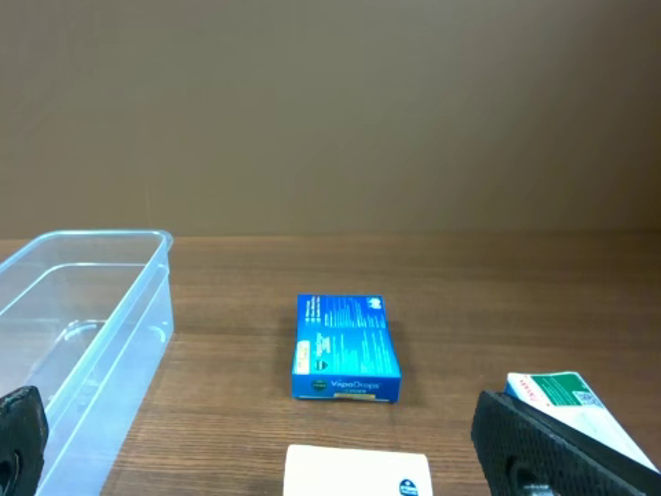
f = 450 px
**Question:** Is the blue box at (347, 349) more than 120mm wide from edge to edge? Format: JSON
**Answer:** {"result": false}

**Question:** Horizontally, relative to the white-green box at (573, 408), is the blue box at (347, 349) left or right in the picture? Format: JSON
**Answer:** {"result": "left"}

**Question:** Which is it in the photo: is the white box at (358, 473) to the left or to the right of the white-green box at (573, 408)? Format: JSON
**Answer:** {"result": "left"}

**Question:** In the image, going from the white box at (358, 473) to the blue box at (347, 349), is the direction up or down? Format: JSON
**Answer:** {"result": "up"}

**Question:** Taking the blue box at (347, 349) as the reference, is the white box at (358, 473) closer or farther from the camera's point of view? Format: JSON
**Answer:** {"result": "closer"}

